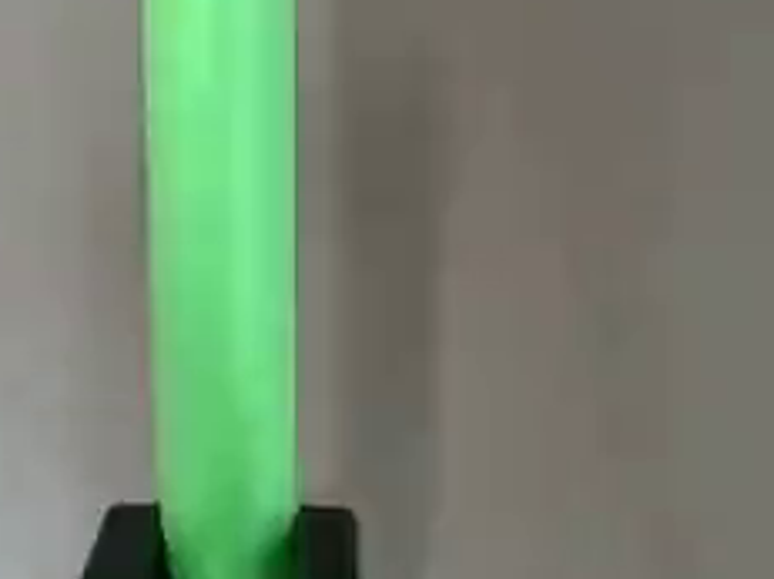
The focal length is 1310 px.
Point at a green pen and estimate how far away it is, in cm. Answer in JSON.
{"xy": [222, 105], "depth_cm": 12.7}
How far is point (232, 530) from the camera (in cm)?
13.8
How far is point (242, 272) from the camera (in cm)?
13.1
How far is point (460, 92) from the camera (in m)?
0.23
